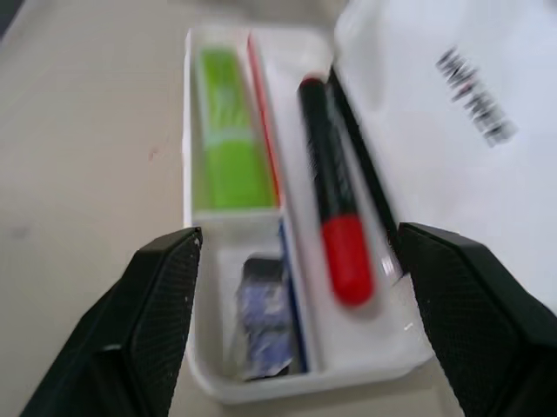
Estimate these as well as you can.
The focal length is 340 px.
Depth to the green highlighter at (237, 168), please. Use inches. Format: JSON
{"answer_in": 6.2}
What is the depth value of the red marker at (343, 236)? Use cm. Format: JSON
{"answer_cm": 14.6}
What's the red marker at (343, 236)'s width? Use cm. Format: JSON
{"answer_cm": 1.6}
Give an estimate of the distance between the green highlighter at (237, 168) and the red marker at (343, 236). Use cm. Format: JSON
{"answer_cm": 5.6}
